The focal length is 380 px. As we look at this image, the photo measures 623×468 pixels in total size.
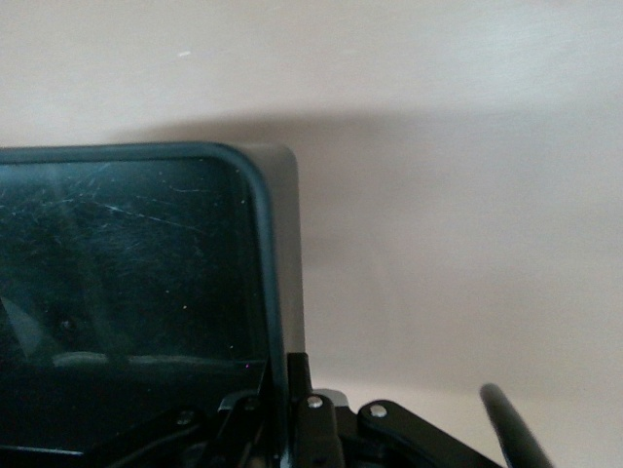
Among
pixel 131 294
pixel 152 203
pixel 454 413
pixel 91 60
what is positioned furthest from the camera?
pixel 454 413

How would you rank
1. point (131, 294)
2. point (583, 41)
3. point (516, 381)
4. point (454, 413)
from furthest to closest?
point (454, 413) → point (516, 381) → point (583, 41) → point (131, 294)

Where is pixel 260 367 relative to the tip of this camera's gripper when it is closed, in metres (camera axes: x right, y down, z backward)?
(-0.022, 0.019, -0.063)

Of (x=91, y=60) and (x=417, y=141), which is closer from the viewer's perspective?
(x=417, y=141)

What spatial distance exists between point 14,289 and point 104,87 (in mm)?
205

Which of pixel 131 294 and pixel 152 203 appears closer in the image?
pixel 152 203

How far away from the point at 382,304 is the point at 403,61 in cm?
21.2

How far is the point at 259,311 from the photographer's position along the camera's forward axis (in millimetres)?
212

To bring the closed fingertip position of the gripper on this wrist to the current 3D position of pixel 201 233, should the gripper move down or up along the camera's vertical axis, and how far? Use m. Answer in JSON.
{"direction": "up", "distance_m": 0.061}

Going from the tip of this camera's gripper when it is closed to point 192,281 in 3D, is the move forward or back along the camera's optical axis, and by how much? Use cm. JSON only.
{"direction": "forward", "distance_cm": 4.5}

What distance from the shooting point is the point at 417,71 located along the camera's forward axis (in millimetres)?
288

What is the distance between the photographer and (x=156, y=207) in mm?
193

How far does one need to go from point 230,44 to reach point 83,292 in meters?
0.220

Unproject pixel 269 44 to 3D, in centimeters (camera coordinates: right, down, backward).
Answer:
(-3.6, -15.4, -30.2)

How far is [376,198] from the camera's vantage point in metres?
0.328

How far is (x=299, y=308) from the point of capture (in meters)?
0.191

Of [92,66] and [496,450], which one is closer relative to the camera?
[92,66]

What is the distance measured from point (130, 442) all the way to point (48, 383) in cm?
18.7

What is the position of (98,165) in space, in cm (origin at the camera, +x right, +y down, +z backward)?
(-11.1, -3.6, -19.3)

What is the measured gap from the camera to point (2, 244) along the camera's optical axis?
8.28 inches

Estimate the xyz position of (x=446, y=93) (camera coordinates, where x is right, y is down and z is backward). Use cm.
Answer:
(10.2, -11.0, -28.9)

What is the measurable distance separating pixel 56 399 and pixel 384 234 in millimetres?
268

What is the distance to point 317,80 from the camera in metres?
0.304

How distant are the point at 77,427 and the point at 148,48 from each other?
29.4cm

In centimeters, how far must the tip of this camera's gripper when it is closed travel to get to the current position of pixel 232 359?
7.3

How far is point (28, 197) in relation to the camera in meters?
0.197

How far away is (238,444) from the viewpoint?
92 mm
